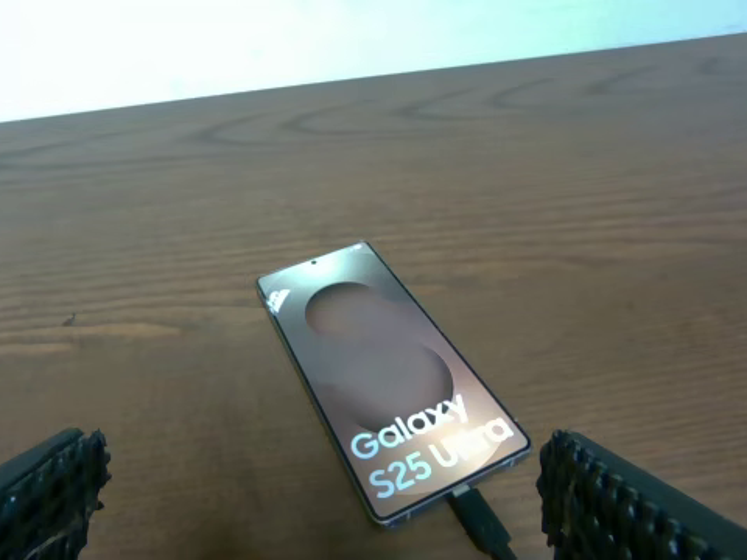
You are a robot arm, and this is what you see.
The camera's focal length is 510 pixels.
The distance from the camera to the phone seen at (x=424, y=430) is 0.23 m.
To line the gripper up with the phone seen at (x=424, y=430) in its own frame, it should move 0.05 m right and 0.09 m down.
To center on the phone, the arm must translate right.
